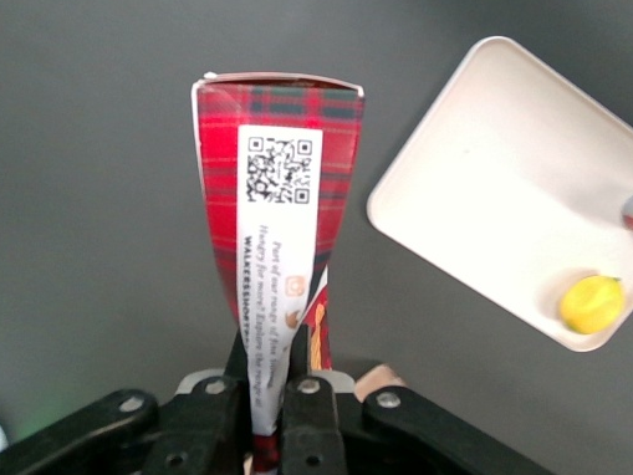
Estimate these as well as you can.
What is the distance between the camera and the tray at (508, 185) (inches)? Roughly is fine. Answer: 23 inches
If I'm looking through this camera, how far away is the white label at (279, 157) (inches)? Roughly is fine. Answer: 5 inches
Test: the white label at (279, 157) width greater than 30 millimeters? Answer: no
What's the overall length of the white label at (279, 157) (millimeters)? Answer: 78 millimeters
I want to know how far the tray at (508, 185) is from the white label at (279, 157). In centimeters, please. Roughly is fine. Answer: 54 centimeters
